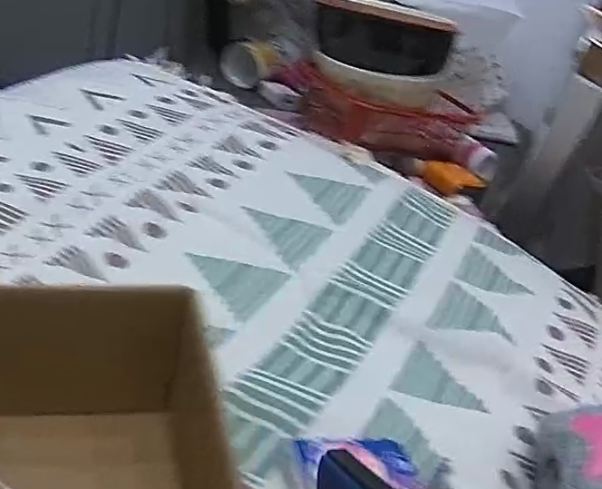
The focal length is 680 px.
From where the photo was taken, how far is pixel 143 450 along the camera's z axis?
0.341 m

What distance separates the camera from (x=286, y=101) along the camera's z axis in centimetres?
84.2

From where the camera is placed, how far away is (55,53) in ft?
4.772

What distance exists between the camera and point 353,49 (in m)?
0.675

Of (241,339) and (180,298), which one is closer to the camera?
(180,298)

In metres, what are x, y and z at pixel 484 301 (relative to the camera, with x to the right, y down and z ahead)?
(0.155, 0.045, 0.552)

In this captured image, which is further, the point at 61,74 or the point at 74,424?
the point at 61,74

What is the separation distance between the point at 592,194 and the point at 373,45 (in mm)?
499

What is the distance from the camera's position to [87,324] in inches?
12.41

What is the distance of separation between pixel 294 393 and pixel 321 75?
0.397 metres

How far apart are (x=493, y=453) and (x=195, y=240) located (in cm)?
27.2

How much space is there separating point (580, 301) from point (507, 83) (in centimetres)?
54.5

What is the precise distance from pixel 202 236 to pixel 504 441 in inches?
10.84

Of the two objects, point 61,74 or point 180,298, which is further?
point 61,74

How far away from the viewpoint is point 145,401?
1.171 ft

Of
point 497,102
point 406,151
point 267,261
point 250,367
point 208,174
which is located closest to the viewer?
point 250,367

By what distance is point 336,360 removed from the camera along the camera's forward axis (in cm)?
45.7

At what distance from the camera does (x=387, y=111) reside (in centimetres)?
69.2

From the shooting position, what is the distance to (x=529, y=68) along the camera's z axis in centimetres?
101.6

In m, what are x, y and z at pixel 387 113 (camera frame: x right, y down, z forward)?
(0.093, -0.135, 0.695)

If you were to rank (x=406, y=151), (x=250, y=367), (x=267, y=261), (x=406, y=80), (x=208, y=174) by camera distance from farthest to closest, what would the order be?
1. (x=406, y=151)
2. (x=406, y=80)
3. (x=208, y=174)
4. (x=267, y=261)
5. (x=250, y=367)

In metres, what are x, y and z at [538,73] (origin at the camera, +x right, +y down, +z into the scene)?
(0.387, -0.271, 1.010)

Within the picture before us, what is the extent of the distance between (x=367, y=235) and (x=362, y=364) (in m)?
0.159
